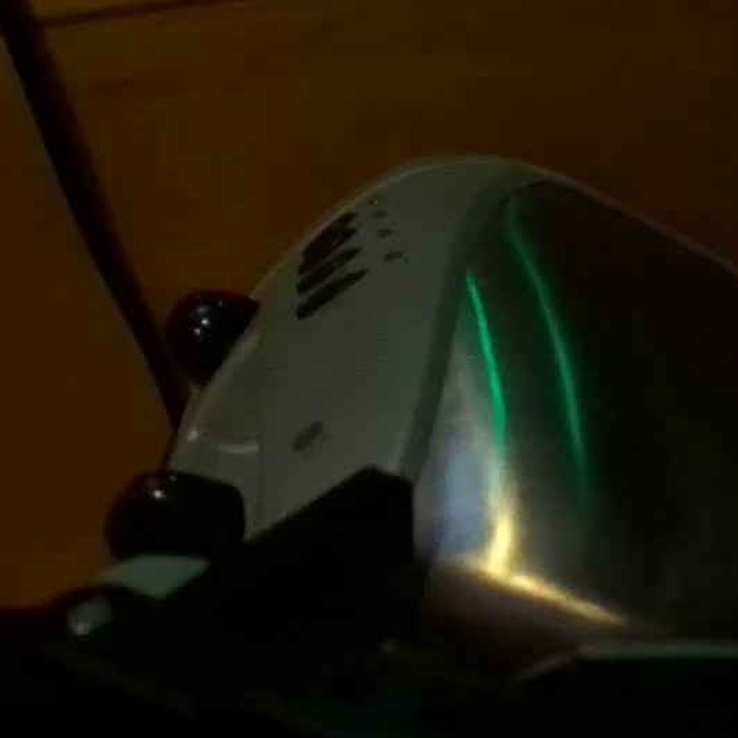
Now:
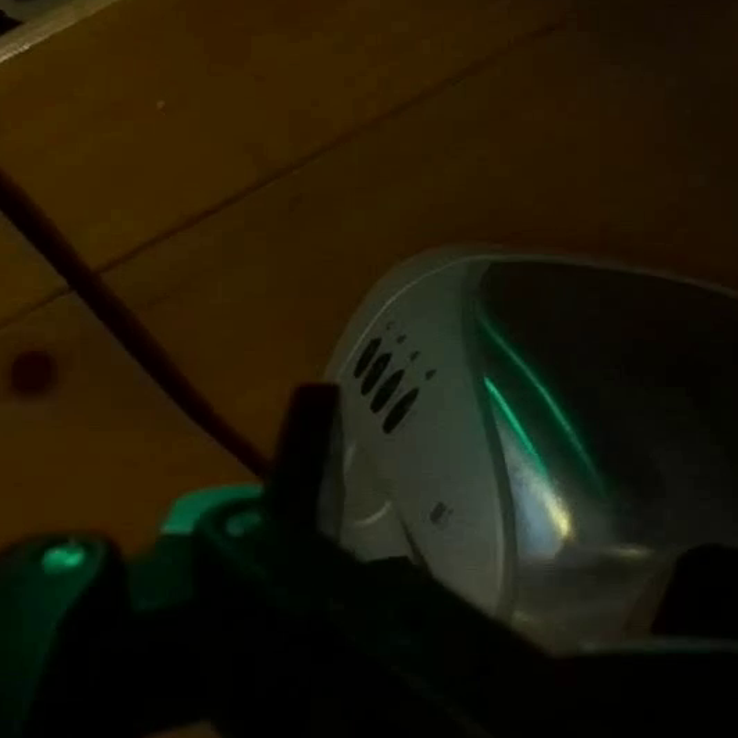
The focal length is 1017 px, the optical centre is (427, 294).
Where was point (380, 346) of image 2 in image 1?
[351, 221]
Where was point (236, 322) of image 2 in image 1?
[193, 157]
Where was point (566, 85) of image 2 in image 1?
[725, 7]
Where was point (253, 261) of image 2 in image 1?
[242, 85]
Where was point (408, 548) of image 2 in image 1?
[248, 480]
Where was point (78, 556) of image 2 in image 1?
on the gripper
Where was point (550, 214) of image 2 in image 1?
[641, 171]
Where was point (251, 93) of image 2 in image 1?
out of view
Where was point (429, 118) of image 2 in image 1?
out of view
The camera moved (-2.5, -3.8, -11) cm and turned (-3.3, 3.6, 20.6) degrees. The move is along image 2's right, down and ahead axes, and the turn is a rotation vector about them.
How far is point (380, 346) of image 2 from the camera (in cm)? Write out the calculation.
In image 1: (351, 221)
Lens distortion: small
Without the rotation = (351, 221) rotated by (3.3, -3.6, -20.6) degrees = (256, 206)
Disparity in y = 206 - 346 = -140 px
Pixels from centre = 206 - 294 = -88 px
Depth = (focal length · move down - pixels from centre · move ahead) / disparity = (1017 · (-3.8) - (-88) · (-11)) / (-140) = (-3864.6 - 968) / (-140) = -4832.6 / (-140) = 34.5 cm
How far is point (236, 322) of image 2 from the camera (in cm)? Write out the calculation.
In image 1: (193, 157)
Lens distortion: small
Without the rotation = (193, 157) rotated by (3.3, -3.6, -20.6) degrees = (79, 200)
Disparity in x = 79 - 236 = -157 px
Pixels from centre = 79 - 427 = -348 px
Depth = (focal length · move right - pixels from centre · move ahead) / disparity = (1017 · (-2.5) - (-348) · (-11)) / (-157) = (-2542.5 - 3828) / (-157) = -6370.5 / (-157) = 40.6 cm
